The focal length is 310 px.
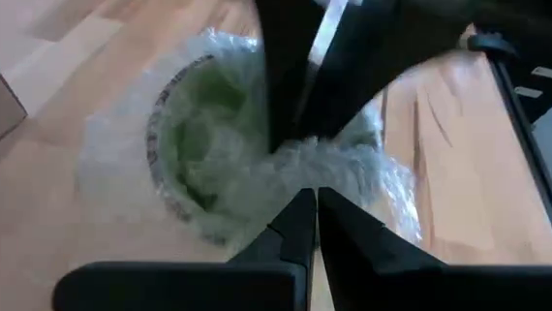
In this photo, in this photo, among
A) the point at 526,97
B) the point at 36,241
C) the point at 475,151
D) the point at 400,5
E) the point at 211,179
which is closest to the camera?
the point at 400,5

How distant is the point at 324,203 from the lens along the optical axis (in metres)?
0.090

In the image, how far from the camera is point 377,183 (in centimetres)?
12.4

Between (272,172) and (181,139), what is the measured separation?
0.048 meters

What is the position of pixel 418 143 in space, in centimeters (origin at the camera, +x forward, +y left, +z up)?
(27.6, -12.7, 1.0)

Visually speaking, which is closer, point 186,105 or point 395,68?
point 395,68

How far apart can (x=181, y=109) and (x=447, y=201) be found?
0.211 m

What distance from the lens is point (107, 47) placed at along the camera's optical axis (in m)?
0.303

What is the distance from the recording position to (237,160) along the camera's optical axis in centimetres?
13.4

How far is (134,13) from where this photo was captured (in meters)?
0.343

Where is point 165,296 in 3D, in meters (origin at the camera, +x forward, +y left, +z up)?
(0.035, 0.012, -0.016)

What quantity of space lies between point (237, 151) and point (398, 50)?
7.4 cm

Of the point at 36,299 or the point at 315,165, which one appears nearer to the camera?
the point at 315,165

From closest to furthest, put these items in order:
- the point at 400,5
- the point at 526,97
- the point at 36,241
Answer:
the point at 400,5, the point at 36,241, the point at 526,97

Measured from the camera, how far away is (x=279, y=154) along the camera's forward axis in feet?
0.425

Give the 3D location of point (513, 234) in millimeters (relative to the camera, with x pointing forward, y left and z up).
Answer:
(230, -178, -60)

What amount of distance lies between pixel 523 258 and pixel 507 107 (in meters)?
0.172

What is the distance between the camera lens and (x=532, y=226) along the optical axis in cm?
23.5

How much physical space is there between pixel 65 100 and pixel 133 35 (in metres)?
0.103

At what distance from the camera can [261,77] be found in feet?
0.451

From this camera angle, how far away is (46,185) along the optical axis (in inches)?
8.33

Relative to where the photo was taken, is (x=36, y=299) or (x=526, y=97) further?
(x=526, y=97)

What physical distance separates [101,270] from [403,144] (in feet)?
0.895
